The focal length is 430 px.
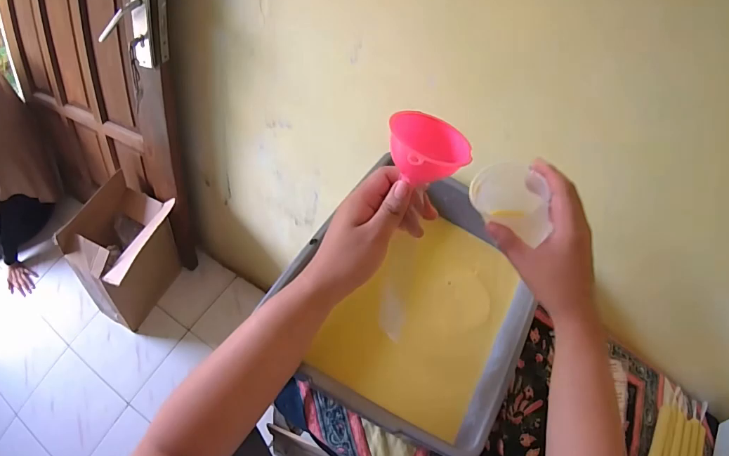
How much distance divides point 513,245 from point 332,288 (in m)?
0.185

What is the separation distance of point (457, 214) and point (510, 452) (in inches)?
15.15

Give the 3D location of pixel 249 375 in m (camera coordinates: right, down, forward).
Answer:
(-0.110, 0.136, 0.383)

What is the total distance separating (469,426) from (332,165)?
577 mm

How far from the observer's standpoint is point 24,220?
1.321 metres

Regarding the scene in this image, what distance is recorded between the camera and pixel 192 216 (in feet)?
4.189

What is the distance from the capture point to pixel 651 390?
662 mm

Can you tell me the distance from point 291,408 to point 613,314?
61.4 cm

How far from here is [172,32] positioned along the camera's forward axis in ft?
2.835

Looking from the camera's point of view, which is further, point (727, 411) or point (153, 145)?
point (153, 145)

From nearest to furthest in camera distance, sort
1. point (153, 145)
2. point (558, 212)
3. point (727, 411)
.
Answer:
point (558, 212)
point (727, 411)
point (153, 145)

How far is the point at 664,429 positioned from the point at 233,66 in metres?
1.120

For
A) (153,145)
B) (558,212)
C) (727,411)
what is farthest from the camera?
(153,145)

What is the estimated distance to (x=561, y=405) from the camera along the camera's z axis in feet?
1.307

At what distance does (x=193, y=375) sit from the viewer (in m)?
0.382

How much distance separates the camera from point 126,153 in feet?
3.657

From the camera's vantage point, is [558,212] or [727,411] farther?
[727,411]

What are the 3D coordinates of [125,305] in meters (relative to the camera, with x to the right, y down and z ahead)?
(-0.671, 0.191, 1.063)

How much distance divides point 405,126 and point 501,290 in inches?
14.08

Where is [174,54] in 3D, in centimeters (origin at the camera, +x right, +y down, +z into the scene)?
(-45.3, -43.4, 91.4)

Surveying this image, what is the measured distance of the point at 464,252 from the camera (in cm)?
67.4

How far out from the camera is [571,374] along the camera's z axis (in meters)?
0.389
